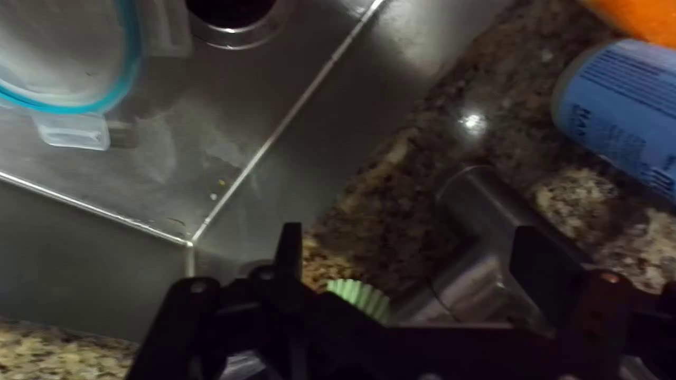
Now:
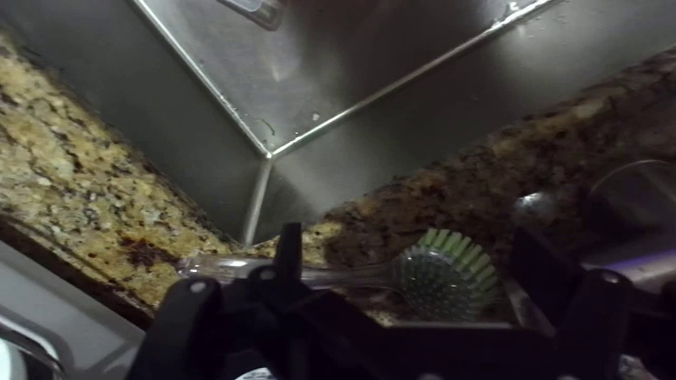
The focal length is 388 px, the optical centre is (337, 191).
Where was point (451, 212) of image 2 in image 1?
[341, 261]
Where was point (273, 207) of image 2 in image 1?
hidden
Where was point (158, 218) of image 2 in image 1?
[98, 372]
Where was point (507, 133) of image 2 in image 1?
[350, 191]
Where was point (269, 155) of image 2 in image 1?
[189, 243]
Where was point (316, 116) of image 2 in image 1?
[213, 196]
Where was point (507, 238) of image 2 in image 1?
[398, 257]
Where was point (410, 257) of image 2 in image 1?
hidden
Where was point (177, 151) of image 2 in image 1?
[91, 301]
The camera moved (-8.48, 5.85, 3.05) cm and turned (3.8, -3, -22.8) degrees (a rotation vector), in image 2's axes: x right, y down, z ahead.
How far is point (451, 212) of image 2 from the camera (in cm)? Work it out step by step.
Match in image 1: (341, 261)
Lens distortion: small
With the camera's turn undone = (341, 261) rotated by (-3.8, 3, 22.8) degrees = (328, 287)
Disparity in x = 328 − 451 = -123 px
Pixels from centre = 328 − 337 = -9 px
Depth = (focal length × move right − pixels from centre × move ahead) ÷ disparity = (388 × (-8.48) − (-9) × 3.05) ÷ (-123) = (-3290.24 − (-27.45)) ÷ (-123) = -3262.79 ÷ (-123) = 26.5 cm
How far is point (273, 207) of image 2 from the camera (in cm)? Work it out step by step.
Match in image 1: hidden, so can't triangulate
Estimated depth ≈ 33.6 cm
